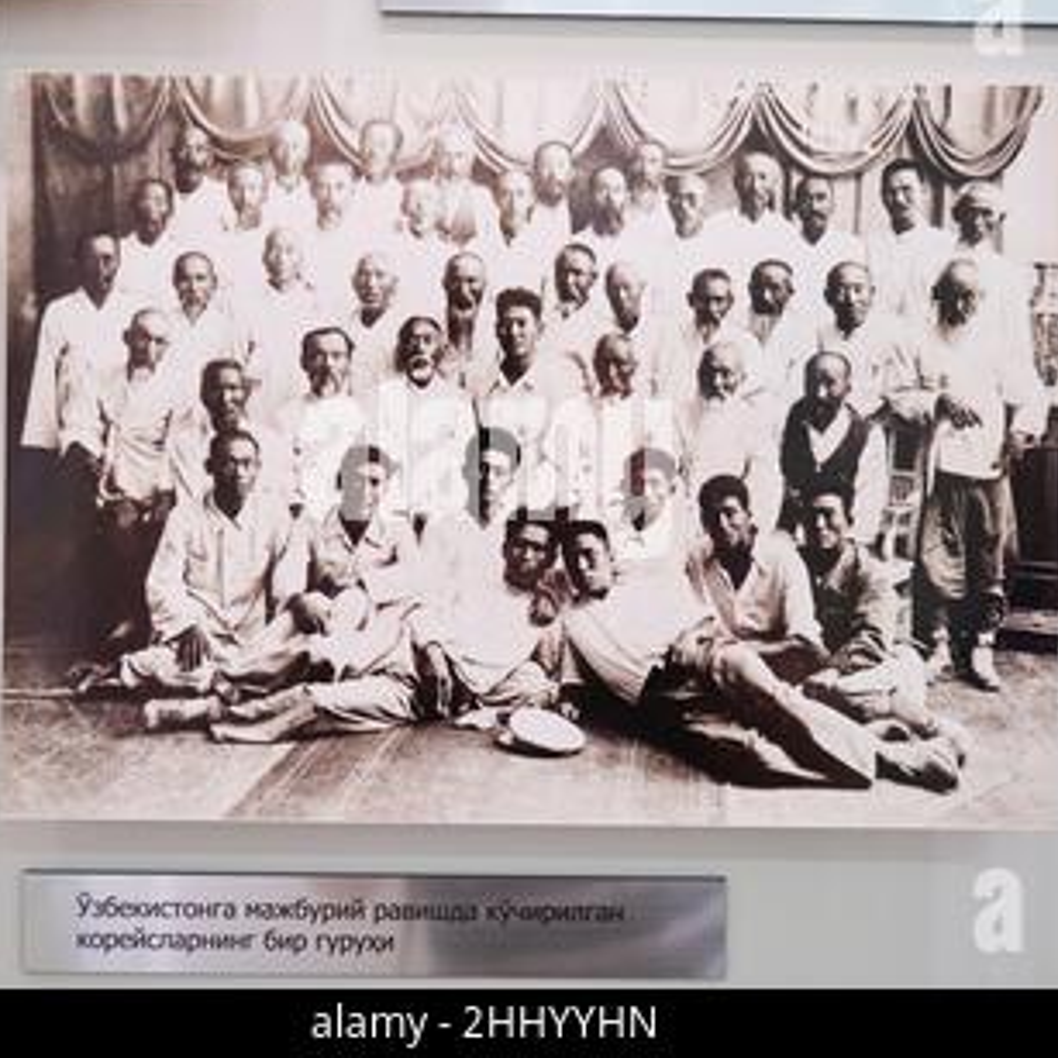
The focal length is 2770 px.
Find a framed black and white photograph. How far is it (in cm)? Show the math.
Pixel: (539, 446)
Opposite edges: (12, 456), (1056, 446)
Size in pixels = sqrt((1056 - 12)^2 + (456 - 446)^2) = 1044 px
Real size: about 41.5 cm
Depth = focal length * real size / size in pixels = 2770 * 41.5 / 1044 = 110.1 cm
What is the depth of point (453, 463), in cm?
110.3
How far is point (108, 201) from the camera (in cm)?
110.1
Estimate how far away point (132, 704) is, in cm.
110.5
